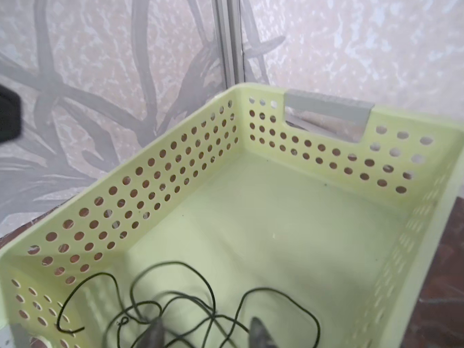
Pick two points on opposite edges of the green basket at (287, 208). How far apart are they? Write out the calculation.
Actual size ≈ 26.6 cm
Opposite edges: (13, 240), (438, 241)
Apparent size = √((438 − 13)² + (241 − 240)²) = 425 px
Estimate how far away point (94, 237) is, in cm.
21.8
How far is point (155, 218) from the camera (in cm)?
26.1
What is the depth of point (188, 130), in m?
0.248
